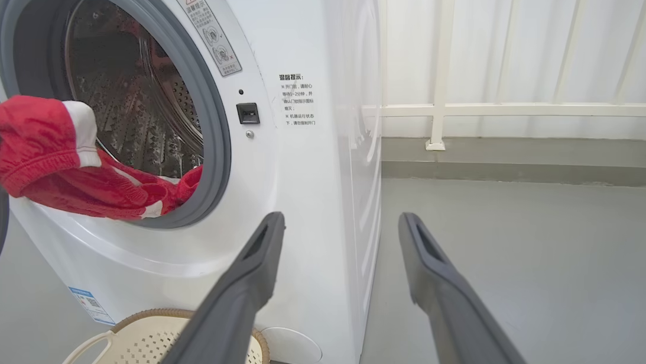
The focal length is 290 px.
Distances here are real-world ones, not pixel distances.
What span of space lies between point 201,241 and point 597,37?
1347 millimetres

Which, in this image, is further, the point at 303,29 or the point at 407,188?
the point at 407,188

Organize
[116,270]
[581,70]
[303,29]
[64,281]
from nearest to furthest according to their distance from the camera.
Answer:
[303,29]
[116,270]
[64,281]
[581,70]

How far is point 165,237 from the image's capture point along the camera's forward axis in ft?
1.46

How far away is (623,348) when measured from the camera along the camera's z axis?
47.4 cm

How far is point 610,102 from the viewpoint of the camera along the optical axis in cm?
98.0

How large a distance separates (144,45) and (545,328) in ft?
3.44

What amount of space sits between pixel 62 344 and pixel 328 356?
62.0 cm

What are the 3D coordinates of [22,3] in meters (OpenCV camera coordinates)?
(-0.336, -0.199, 0.319)

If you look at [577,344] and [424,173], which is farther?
[424,173]

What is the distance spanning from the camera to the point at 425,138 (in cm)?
127.7

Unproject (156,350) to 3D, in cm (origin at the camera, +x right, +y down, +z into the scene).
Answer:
(-30.8, 31.0, 52.0)

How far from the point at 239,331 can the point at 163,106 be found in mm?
818

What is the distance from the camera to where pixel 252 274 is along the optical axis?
76 mm

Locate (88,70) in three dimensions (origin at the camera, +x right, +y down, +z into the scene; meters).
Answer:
(-0.418, -0.198, 0.523)

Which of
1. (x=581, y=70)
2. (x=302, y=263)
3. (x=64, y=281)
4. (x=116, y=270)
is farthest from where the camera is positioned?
(x=581, y=70)

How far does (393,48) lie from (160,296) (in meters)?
1.12

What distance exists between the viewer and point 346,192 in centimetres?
32.9

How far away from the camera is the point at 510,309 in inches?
22.74

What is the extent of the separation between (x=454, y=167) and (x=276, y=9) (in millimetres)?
987

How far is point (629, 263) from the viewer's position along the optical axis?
2.100 feet

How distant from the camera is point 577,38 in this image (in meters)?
0.95

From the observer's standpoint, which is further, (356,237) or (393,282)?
(393,282)
